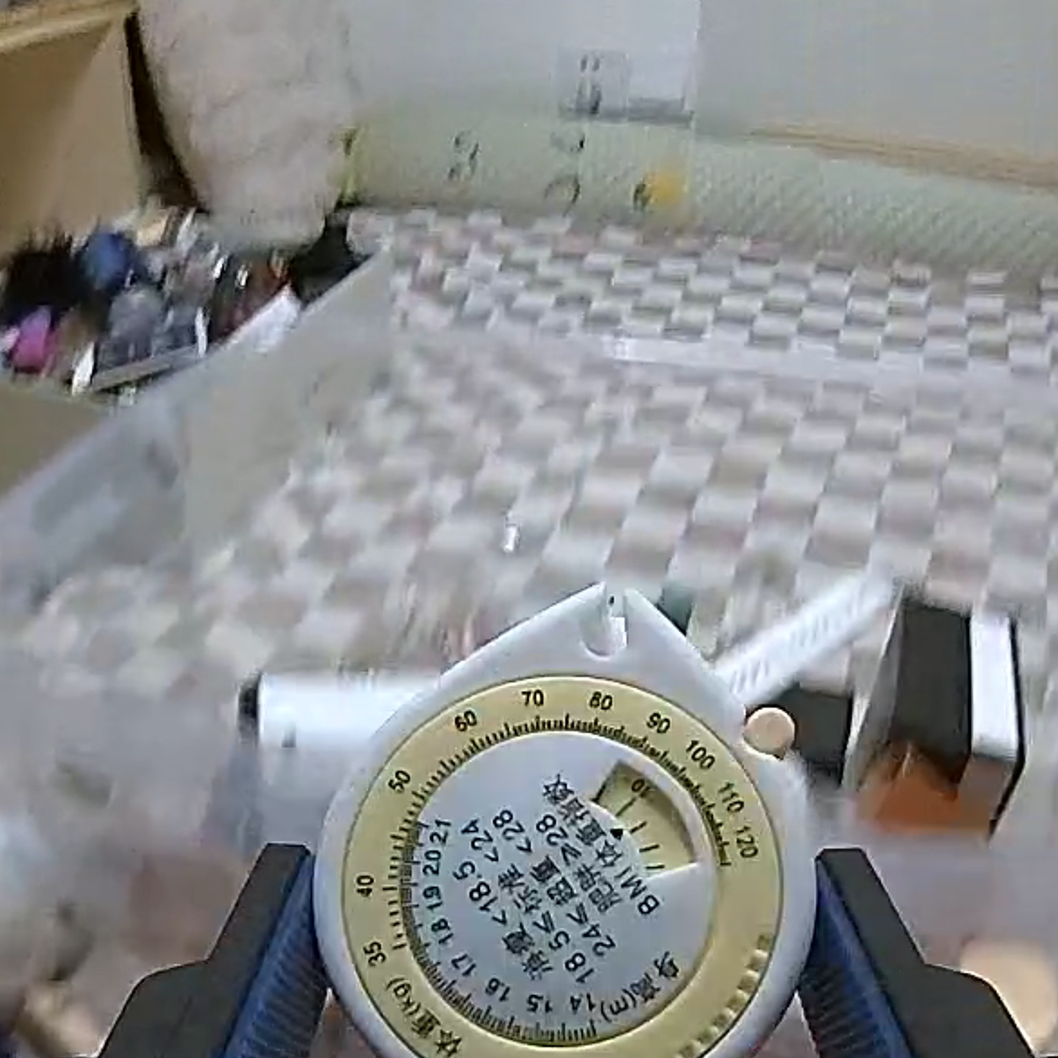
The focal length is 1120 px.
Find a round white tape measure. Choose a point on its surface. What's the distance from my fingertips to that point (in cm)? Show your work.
Where the fingertips would meet: at (576, 893), depth ≈ 12.9 cm
Round white tape measure: at (560, 865), depth ≈ 10.7 cm
Forward = object depth - fingertip depth = 10.7 - 12.9 = -2.2 cm
Right of the fingertips ≈ -0.2 cm
Down from the fingertips ≈ -0.9 cm
Straight-line distance = √(forward² + right² + down²) = √((-2.2)² + (-0.2)² + (-0.9)²) = 2.4 cm
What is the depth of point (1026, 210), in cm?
108.4
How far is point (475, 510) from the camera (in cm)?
70.7
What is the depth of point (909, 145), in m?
1.18
